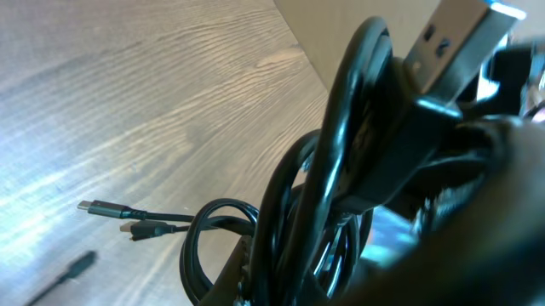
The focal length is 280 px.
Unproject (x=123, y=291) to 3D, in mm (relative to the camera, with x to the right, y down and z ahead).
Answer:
(-182, 169, 333)

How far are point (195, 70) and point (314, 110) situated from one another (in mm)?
377

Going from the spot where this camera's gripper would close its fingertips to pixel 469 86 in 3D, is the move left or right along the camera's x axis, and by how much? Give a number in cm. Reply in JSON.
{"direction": "right", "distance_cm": 12.0}

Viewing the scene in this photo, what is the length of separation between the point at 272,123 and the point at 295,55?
28.3 cm

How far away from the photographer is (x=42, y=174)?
0.312m

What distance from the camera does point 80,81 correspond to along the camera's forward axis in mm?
370

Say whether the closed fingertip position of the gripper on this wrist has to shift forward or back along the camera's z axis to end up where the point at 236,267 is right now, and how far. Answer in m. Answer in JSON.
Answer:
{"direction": "back", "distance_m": 0.025}

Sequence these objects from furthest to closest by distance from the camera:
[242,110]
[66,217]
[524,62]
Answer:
[242,110] → [66,217] → [524,62]

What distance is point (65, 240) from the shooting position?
1.011 feet

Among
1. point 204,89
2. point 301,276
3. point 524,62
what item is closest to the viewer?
point 301,276

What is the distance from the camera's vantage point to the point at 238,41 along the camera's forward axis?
63.9cm

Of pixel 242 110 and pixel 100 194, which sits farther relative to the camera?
pixel 242 110

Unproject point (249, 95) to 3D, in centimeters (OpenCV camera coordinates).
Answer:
(-5.2, -12.7, 60.9)

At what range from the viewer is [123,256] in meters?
0.344

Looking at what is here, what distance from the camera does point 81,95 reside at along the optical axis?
36.5cm

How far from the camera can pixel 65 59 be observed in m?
0.364

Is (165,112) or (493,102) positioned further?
(165,112)

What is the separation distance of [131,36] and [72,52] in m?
0.098

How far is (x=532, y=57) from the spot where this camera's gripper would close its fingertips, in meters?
0.180

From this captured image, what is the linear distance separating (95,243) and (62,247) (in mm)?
32

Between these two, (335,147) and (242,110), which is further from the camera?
(242,110)

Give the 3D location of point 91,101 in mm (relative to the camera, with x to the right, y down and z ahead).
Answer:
(-247, -71, 373)

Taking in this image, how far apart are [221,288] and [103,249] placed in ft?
1.130

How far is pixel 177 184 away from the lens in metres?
0.425

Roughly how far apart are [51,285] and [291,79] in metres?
0.641

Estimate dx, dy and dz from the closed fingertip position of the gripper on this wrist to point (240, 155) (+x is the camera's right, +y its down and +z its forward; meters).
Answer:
(-0.062, -0.031, 0.440)

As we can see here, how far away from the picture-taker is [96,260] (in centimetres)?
32.4
